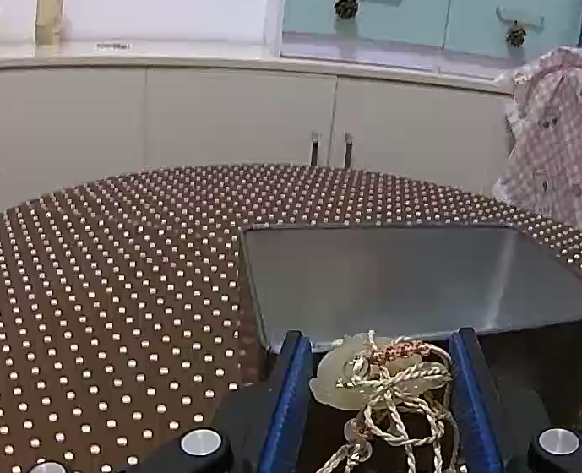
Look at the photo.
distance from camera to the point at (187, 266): 33 cm.
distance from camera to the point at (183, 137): 100 cm.
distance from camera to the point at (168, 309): 28 cm.
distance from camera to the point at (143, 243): 35 cm.
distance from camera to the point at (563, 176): 98 cm.
